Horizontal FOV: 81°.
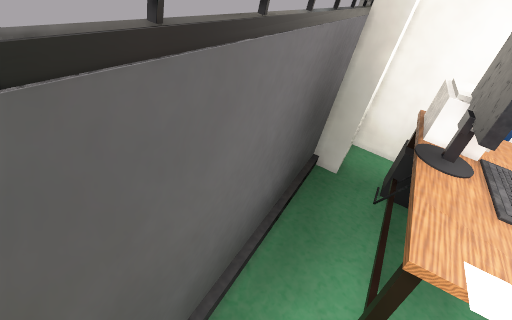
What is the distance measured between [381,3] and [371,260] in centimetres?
181.5

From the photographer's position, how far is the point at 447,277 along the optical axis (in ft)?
3.404

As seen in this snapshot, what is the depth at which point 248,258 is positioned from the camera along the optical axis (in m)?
1.794

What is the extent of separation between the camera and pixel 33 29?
34.3 centimetres

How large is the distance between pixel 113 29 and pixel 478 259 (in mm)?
1396

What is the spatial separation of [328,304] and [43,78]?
1780mm

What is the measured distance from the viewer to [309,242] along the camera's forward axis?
81.94 inches

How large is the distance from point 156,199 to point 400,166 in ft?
7.726

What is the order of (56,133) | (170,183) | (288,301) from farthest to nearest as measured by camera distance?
(288,301) → (170,183) → (56,133)

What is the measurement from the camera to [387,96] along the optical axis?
309.5 centimetres

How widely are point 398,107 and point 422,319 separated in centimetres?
203.8

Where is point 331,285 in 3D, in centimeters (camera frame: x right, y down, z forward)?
(46.0, 76.4, 183.2)

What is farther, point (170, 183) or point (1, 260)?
point (170, 183)

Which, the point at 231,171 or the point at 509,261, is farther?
the point at 509,261

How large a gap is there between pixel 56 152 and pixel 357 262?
2010mm

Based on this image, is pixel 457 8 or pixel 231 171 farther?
pixel 457 8

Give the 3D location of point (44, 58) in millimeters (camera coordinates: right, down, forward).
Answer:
(-241, -116, 343)

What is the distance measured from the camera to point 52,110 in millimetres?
373

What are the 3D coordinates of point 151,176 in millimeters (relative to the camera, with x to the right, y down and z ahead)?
(-218, 34, 628)

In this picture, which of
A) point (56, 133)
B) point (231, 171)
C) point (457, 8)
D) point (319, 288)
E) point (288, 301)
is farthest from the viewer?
point (457, 8)

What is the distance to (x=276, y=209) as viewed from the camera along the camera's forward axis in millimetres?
2133

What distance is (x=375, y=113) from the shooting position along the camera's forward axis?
10.564 feet

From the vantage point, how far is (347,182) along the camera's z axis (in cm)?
280.3
